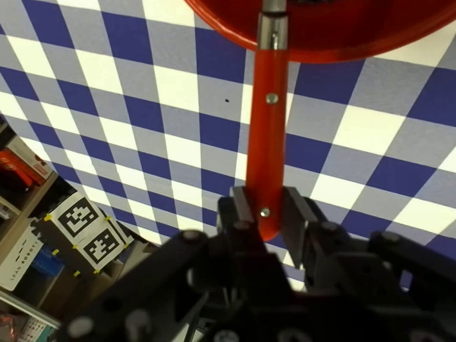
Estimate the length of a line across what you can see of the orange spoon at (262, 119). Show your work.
True span ≈ 1.6 cm
Edges: (250, 119), (285, 120)
Span in pixels = √((285 - 250)² + (120 - 119)²) = 35 px
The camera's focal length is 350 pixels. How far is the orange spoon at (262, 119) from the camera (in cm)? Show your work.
Depth = focal length × true span / span in pixels = 350 × 1.6 / 35 = 16.0 cm
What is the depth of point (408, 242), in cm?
12.1
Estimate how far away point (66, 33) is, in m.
0.317
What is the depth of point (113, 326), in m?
0.082
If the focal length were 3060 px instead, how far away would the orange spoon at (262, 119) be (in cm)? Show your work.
Depth = focal length × true span / span in pixels = 3060 × 1.6 / 35 = 139.9 cm
